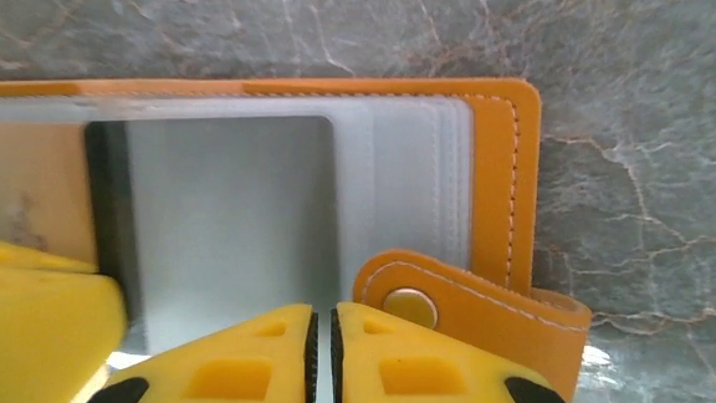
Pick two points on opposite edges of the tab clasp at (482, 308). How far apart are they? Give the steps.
Physical span ~ 3.8 cm
Edges: (374, 257), (580, 355)
Span in the image = sqrt((580 - 374)**2 + (355 - 257)**2) = 228 px
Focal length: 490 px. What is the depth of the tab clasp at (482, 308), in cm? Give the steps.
Depth = focal length * physical span / span in the image = 490 * 3.8 / 228 = 8.2 cm
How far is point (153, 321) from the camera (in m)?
0.114
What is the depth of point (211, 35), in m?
0.108
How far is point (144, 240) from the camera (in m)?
0.111
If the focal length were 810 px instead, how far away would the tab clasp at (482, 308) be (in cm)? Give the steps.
Depth = focal length * physical span / span in the image = 810 * 3.8 / 228 = 13.5 cm
